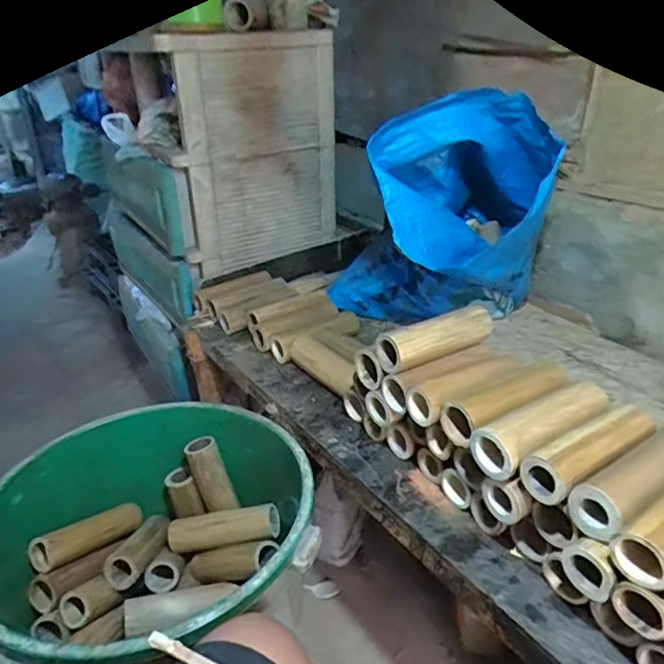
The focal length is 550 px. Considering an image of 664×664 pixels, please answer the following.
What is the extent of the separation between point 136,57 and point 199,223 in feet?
1.326

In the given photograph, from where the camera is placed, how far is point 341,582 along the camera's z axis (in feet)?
4.032

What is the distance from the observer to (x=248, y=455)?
3.005 feet

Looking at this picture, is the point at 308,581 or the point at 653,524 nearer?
the point at 653,524

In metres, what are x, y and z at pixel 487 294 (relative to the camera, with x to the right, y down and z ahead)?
(0.325, -0.078, 1.147)

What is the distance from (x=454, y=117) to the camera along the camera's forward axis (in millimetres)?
949

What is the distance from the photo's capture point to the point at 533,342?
3.689ft

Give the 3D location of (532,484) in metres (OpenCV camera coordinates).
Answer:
(0.212, 0.161, 0.582)

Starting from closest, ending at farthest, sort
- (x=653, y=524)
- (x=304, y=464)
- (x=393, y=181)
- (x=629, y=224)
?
(x=653, y=524), (x=304, y=464), (x=393, y=181), (x=629, y=224)

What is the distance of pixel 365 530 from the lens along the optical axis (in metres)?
1.302

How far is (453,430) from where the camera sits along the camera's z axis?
0.675 metres

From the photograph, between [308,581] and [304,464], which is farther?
[308,581]

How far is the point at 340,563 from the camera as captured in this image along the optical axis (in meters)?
1.268

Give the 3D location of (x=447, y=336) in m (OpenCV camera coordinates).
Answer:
(0.158, 0.006, 0.753)

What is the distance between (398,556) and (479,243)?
0.708 meters

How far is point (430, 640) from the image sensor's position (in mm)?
1115

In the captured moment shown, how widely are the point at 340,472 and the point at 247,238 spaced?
65.5cm

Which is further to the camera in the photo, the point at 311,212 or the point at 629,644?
the point at 311,212

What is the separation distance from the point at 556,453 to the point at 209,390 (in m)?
0.926

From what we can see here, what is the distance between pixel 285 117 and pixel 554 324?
752 millimetres

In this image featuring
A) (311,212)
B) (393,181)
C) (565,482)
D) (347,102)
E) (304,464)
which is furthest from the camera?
(347,102)

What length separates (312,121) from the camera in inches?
49.87

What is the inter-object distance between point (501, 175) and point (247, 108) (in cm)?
54.9
